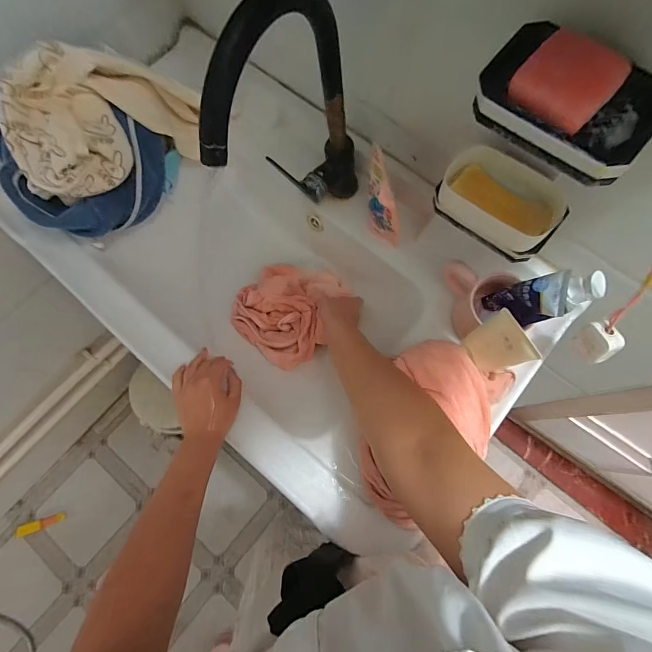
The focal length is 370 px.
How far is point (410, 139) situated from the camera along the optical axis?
52.3 cm

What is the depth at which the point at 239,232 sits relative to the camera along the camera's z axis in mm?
685

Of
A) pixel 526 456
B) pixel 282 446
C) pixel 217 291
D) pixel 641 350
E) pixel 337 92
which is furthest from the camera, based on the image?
pixel 526 456

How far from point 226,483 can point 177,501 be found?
0.87 m

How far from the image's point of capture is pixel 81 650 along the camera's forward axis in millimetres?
280

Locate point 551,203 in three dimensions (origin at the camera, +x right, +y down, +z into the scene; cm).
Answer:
(23.7, -12.9, 39.0)

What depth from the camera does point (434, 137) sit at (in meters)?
0.51

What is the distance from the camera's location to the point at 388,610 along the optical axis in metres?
0.23

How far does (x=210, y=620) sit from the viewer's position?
1.04 metres

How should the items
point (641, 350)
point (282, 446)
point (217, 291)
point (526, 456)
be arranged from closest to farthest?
point (282, 446) → point (641, 350) → point (217, 291) → point (526, 456)

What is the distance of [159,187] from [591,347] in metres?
0.62

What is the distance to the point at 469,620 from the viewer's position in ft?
0.60

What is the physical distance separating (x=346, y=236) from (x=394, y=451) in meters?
0.38

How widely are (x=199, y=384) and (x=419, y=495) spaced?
29.4 cm

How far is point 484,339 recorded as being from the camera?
1.432ft

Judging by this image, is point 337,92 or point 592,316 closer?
point 337,92

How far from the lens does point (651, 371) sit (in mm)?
558

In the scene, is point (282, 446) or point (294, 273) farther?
point (294, 273)

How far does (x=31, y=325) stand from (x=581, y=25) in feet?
3.44

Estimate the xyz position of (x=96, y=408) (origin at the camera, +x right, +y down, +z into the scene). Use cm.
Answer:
(-74.2, 26.7, 119.8)

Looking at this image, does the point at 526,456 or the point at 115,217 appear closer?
the point at 115,217

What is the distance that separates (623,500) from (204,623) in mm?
1248

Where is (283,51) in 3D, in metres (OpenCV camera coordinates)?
(-0.062, -0.405, 0.546)
